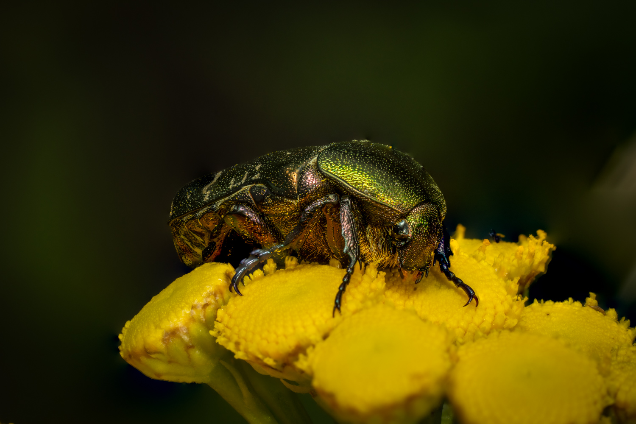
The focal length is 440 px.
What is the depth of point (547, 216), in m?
0.030
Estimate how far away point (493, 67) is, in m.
0.029
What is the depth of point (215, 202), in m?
0.026
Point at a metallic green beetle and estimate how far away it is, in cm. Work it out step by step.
Position in the image: (319, 211)
Edge pixels: (171, 208), (443, 213)
Size in pixels = √((443 − 171)² + (213 − 208)²) = 272 px
True size ≈ 1.5 cm
Distance = focal length × true size / size in pixels = 440 × 1.5 / 272 = 2.4 cm
